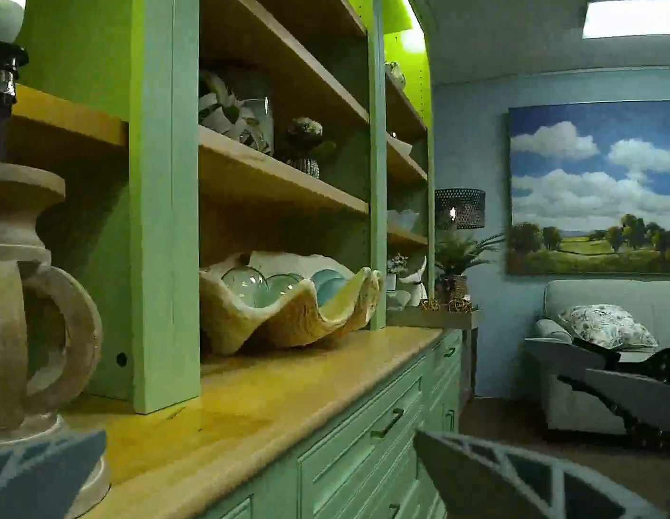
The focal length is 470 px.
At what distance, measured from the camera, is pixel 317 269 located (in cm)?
118.1

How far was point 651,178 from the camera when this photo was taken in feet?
10.70

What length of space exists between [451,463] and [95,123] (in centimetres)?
47.8

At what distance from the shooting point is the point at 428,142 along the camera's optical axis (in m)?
2.24

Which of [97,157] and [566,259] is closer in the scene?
[97,157]

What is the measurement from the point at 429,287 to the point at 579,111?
7.157 feet

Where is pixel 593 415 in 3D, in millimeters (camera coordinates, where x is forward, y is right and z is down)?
(2476, 1416, 817)

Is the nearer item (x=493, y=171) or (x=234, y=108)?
(x=234, y=108)

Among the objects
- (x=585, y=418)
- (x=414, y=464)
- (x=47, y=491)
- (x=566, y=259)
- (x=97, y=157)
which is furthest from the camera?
(x=566, y=259)

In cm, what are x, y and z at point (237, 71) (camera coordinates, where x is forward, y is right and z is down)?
(92.4, -18.7, -38.1)

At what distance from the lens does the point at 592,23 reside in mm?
2720

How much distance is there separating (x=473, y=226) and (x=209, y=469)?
3456mm

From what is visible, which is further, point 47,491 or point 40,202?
point 40,202

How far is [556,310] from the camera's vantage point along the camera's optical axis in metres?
3.22

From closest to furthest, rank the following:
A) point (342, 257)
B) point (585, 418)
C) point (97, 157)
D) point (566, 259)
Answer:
1. point (97, 157)
2. point (342, 257)
3. point (585, 418)
4. point (566, 259)

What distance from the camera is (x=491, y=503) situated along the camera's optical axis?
0.08m

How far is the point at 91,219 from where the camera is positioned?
0.51 m

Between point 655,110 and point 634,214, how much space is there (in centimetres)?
76.3

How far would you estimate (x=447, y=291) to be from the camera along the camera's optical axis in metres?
2.68

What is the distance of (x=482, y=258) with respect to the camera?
3.59 metres

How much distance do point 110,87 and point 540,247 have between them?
3.44 meters

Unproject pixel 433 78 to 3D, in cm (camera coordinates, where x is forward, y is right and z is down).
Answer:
(372.7, 78.1, -140.0)

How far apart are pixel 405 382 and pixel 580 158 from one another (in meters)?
3.04
